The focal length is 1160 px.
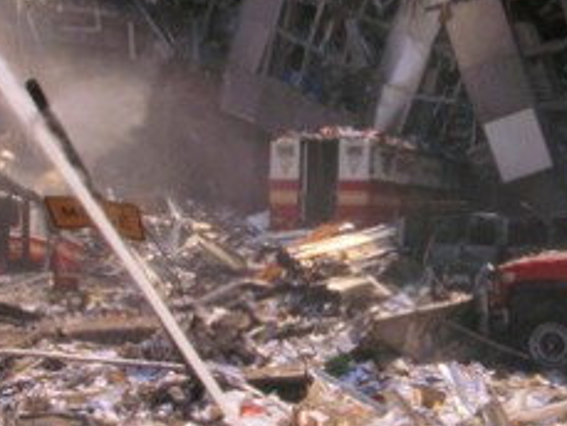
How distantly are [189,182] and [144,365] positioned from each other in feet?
55.6

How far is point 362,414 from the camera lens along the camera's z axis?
855 centimetres

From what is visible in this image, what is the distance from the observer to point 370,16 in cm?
2404

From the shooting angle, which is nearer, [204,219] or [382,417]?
[382,417]

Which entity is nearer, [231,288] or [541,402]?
[541,402]

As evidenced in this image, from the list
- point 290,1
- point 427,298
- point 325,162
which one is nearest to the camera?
point 427,298

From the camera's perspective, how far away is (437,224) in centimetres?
1658

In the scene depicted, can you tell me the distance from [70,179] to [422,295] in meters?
6.70

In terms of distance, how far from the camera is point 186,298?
13185 millimetres

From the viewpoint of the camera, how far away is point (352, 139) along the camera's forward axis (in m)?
18.7

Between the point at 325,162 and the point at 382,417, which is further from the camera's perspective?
the point at 325,162

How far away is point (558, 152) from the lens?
1989cm

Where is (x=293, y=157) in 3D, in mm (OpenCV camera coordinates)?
(177, -940, 19618)

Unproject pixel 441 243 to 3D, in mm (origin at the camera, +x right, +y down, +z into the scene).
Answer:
(2229, 436, 16223)

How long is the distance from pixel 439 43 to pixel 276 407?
14937 millimetres

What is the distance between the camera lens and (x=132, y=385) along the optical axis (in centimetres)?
914

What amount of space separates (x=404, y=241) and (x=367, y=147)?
8.51 ft

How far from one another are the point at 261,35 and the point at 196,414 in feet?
55.3

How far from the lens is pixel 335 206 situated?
63.6ft

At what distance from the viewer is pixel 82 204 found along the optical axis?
7448mm

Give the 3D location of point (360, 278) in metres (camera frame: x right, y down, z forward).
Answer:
(0.92, 0.78, 13.85)

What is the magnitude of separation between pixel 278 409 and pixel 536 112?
12540 mm

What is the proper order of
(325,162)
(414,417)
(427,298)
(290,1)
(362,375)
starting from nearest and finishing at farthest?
(414,417) < (362,375) < (427,298) < (325,162) < (290,1)
